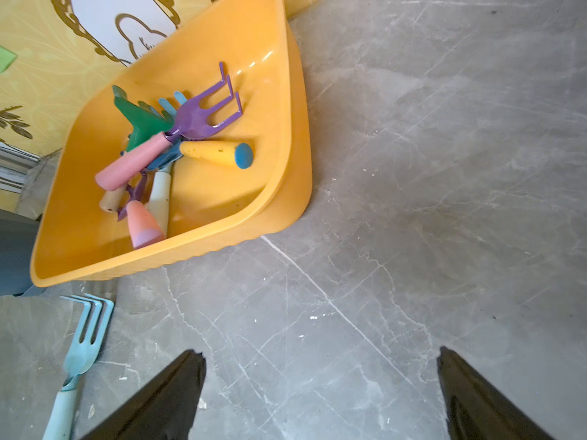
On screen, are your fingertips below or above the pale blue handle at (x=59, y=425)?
above
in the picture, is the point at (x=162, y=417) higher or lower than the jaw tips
lower
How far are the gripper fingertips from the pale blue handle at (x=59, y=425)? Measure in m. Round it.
roughly 0.38 meters
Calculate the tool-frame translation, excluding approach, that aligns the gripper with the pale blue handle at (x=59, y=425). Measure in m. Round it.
0.29 meters left; 0.23 meters down
